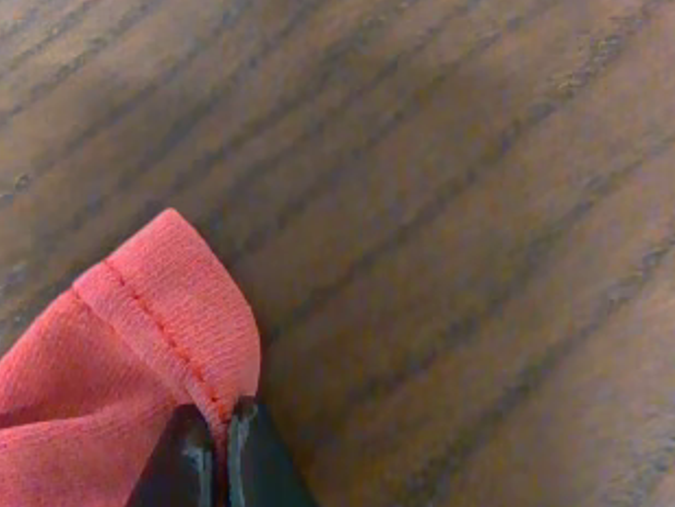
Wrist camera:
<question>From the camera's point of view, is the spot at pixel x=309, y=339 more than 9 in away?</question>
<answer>no</answer>
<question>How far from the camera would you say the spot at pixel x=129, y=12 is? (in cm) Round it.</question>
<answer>11</answer>
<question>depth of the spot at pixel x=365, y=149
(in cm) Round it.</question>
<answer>11</answer>
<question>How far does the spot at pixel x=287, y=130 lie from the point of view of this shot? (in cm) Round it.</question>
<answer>11</answer>
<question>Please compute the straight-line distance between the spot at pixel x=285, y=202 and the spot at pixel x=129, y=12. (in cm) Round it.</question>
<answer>4</answer>
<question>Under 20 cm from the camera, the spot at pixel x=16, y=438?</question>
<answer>yes</answer>
